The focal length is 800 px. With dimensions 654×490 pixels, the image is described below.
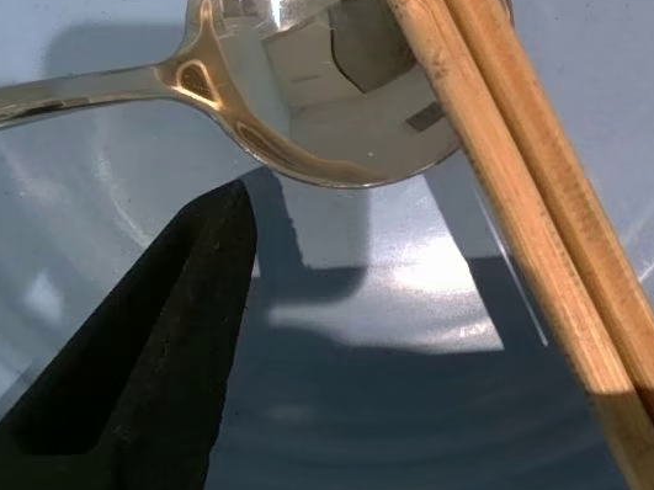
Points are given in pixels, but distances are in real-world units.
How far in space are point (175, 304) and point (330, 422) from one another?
0.199 ft

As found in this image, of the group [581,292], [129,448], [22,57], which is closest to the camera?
[129,448]

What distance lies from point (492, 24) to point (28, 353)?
3.64 inches

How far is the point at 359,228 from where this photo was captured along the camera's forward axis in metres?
0.152

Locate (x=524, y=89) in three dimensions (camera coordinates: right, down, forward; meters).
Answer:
(0.031, -0.025, 0.124)

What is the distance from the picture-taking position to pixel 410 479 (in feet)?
0.469

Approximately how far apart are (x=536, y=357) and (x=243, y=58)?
7.5 centimetres

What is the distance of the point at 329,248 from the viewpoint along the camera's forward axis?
5.98 inches

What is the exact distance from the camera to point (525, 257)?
0.402 ft

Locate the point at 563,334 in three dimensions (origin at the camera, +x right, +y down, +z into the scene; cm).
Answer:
(3.6, 1.4, 12.0)

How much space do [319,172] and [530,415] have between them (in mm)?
58

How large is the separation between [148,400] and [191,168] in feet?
0.243

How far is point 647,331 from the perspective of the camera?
117 mm

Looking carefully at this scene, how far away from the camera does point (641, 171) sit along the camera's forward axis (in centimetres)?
15.4

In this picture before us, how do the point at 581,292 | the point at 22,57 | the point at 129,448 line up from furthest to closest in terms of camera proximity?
the point at 22,57 > the point at 581,292 > the point at 129,448

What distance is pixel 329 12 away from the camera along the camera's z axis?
141mm

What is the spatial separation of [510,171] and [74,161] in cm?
7.6

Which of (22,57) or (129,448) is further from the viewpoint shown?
(22,57)

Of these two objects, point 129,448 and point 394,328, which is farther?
point 394,328

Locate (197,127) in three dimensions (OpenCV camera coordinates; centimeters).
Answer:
(-2.3, -2.1, 15.4)

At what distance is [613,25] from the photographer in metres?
0.158

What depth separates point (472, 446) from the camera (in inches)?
5.68
